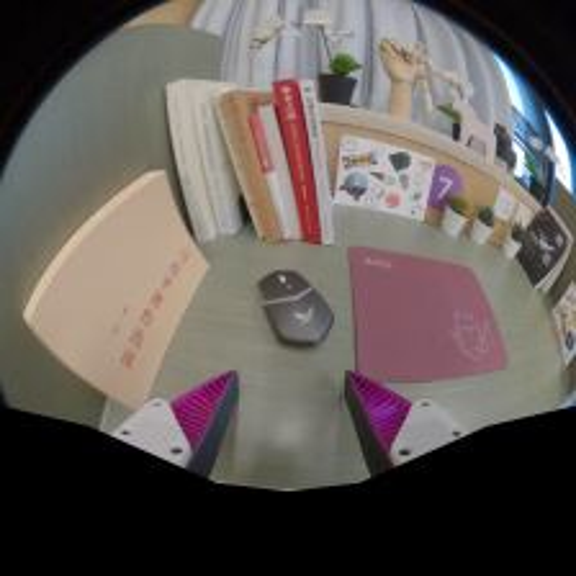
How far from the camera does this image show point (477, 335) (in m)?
0.225

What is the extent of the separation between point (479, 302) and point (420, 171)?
0.289 m

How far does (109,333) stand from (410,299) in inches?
13.49

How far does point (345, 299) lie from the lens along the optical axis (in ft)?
0.886

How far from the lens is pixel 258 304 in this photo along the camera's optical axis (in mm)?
263

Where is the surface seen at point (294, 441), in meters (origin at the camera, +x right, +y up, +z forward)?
(0.005, -0.132, 0.160)

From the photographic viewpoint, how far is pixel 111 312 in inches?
5.94

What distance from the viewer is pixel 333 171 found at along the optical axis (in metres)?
0.409

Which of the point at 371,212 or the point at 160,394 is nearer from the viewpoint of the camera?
the point at 160,394

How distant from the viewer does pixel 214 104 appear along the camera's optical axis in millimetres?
197

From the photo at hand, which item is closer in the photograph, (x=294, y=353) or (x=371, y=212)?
(x=294, y=353)

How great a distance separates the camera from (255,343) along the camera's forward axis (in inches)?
8.96

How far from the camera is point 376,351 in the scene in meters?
0.220

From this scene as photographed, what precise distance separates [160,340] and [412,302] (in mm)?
310

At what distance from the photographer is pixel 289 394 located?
0.191m

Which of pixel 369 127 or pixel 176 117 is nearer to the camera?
pixel 176 117

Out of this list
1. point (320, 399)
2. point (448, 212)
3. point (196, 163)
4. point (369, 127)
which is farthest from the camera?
point (448, 212)

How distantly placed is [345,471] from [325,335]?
0.140 metres

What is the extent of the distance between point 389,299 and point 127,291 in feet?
0.977

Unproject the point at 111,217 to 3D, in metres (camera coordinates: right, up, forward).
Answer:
(-0.157, 0.062, 0.145)

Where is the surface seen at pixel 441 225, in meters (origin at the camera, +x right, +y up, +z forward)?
(0.363, 0.148, 0.430)

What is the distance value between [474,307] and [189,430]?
1.259ft

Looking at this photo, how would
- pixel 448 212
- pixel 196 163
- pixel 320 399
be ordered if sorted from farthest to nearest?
pixel 448 212 > pixel 196 163 > pixel 320 399
